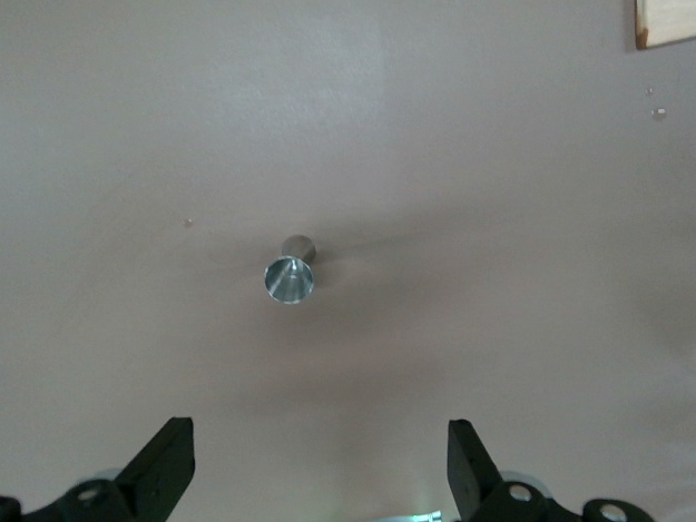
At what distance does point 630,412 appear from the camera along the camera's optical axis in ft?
1.99

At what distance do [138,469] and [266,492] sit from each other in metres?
0.59

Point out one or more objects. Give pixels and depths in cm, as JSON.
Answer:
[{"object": "jigger", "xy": [290, 277], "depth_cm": 43.0}]

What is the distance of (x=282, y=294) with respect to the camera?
0.43 m

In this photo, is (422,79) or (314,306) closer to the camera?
(422,79)

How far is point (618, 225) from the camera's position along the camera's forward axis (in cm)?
53.0

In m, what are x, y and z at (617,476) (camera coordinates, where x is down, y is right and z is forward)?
(0.323, 0.403, 0.635)

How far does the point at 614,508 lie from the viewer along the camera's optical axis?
9.2 cm

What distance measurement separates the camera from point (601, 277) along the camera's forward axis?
549 millimetres

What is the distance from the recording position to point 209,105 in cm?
48.4

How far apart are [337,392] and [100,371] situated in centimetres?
31.7

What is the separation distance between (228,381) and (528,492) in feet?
1.74

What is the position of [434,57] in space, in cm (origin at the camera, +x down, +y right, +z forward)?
(-22.5, 9.6, 47.5)

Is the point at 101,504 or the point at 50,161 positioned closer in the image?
the point at 101,504

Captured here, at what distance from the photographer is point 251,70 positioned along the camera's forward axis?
47.5 cm

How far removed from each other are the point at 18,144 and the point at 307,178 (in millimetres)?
331

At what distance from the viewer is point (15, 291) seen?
53.7 cm
